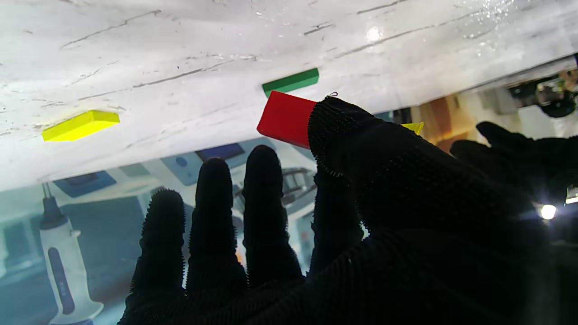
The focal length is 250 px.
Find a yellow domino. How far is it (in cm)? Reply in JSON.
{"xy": [81, 125], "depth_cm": 14.7}
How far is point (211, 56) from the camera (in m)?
0.121
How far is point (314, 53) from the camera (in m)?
0.152
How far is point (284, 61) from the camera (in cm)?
15.1
